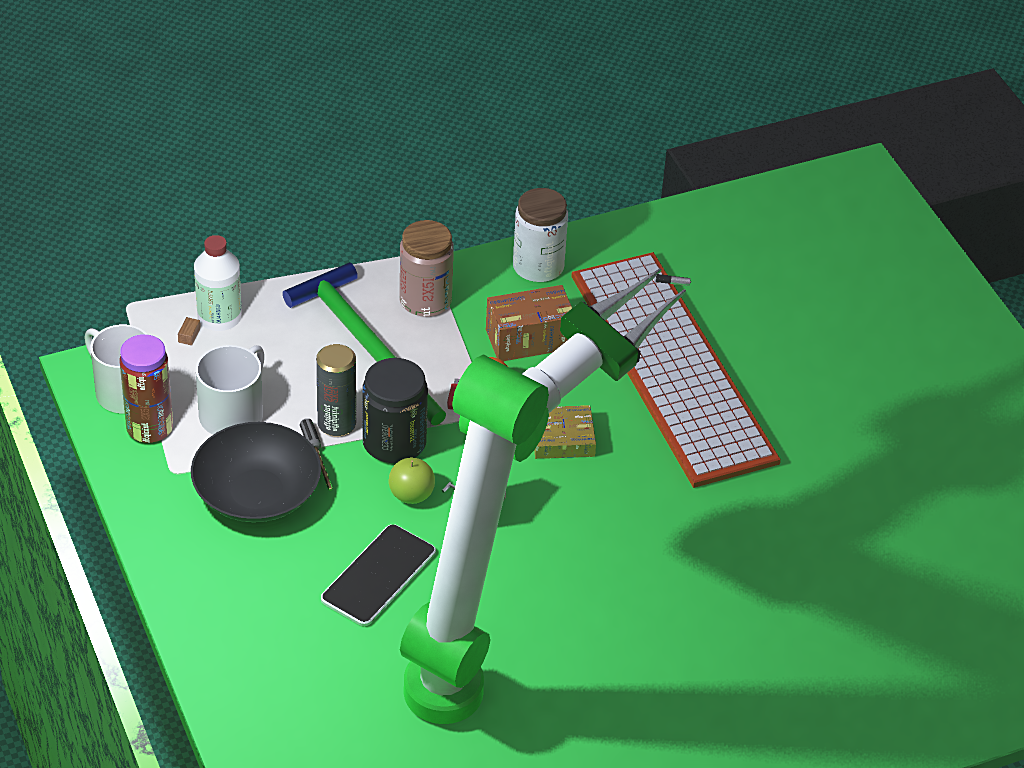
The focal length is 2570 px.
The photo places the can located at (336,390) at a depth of 3.44 m.
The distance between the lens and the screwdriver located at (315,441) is 3.48 m.
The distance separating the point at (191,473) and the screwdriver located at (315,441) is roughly 0.18 m.
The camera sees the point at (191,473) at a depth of 3.39 m.
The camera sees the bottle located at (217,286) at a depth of 3.57 m.
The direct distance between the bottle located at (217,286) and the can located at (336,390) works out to 0.27 m.
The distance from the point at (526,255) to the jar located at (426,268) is 0.17 m.
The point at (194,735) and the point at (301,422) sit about 0.52 m from each other.
